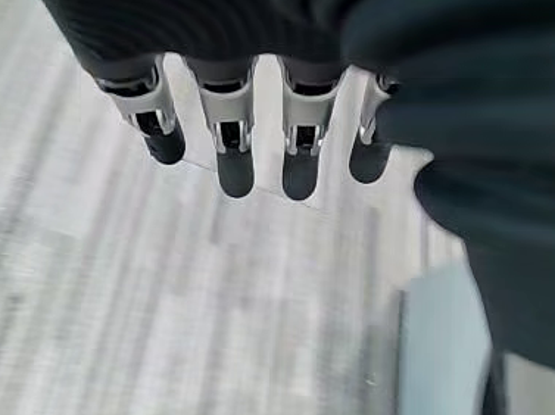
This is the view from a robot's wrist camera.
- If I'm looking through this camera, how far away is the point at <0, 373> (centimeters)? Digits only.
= 51.7
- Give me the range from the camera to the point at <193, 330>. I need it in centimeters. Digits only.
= 61.3
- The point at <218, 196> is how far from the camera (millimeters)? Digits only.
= 704
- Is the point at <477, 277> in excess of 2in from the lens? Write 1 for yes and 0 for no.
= 1
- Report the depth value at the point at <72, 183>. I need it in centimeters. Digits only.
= 62.8
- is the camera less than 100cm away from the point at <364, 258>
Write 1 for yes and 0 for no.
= 1
